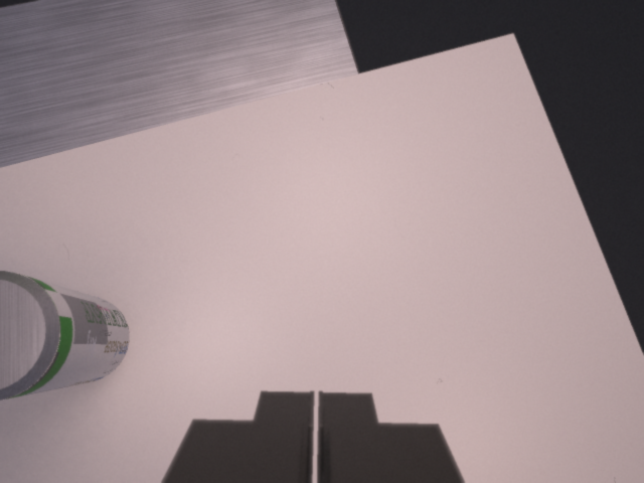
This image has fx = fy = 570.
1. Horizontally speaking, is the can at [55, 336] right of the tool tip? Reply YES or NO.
NO.
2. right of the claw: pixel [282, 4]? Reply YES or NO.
NO.
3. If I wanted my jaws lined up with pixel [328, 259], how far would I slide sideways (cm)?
0.6 centimeters to the right.
